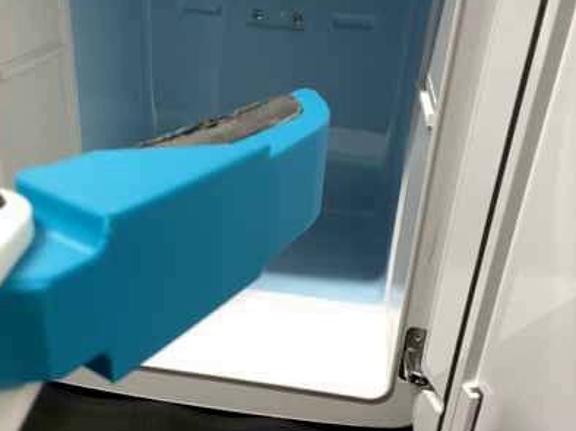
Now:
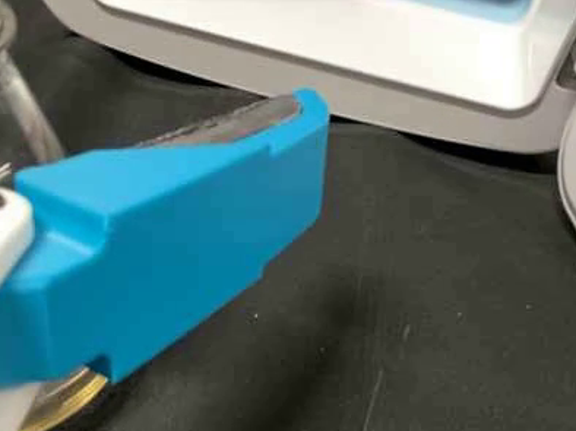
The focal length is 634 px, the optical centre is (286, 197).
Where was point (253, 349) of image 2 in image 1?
out of view
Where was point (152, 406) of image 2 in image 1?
out of view
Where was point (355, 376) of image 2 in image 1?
out of view
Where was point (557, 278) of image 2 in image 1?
out of view
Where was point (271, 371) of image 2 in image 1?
out of view
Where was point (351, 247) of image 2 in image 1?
out of view
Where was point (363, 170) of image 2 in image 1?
out of view
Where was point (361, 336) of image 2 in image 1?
out of view
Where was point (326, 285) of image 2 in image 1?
out of view
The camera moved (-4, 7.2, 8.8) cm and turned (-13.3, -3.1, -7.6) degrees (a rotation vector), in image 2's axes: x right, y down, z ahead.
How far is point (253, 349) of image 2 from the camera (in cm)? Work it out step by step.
Match in image 1: out of view, so can't triangulate
Estimated depth: about 20.2 cm
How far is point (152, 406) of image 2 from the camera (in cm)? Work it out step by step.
Match in image 1: out of view, so can't triangulate
Estimated depth: about 18.3 cm
